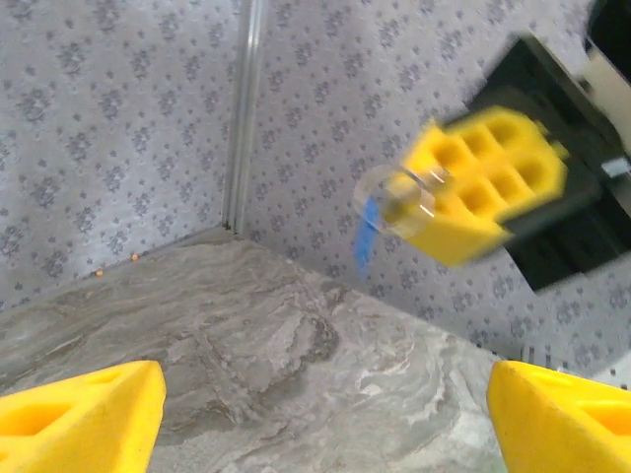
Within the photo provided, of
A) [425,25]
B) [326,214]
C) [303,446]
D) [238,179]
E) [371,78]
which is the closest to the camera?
[303,446]

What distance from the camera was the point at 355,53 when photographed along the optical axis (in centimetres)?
74.8

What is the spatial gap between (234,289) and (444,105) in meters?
0.516

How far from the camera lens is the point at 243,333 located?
2.077ft

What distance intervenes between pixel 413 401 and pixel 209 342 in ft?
1.057

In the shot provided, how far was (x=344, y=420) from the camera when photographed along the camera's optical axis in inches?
20.41

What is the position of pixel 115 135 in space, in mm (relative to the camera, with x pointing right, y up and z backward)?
(-353, 176, -663)

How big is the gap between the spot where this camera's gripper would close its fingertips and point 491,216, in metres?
0.084

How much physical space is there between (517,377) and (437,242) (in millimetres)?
72

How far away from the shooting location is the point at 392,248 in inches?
32.77

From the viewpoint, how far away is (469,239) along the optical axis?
140 millimetres

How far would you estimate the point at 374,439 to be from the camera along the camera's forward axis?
0.502 metres

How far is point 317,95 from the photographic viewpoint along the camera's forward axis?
0.811 m

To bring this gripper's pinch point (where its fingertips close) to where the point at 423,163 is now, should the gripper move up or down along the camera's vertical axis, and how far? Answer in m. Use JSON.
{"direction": "up", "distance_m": 0.062}

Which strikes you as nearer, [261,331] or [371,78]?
[261,331]

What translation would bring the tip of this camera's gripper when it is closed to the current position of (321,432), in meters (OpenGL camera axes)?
(0.001, -0.217, -0.403)

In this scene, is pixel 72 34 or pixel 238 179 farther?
pixel 238 179

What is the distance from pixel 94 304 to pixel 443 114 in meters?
0.686

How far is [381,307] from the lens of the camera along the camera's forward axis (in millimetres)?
771

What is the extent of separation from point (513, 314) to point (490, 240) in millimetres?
701

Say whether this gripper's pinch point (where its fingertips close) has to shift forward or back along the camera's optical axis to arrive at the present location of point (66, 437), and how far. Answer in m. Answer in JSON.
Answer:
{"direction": "back", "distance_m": 0.032}

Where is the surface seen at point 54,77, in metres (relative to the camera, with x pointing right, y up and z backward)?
(-0.382, 0.230, -0.550)

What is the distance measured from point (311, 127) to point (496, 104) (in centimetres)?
72.4

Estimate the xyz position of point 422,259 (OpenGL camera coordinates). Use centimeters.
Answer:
(21.2, -4.7, -80.4)

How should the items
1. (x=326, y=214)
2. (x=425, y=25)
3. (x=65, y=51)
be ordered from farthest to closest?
(x=326, y=214)
(x=425, y=25)
(x=65, y=51)

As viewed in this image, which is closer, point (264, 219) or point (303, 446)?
point (303, 446)

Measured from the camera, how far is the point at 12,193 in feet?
1.820
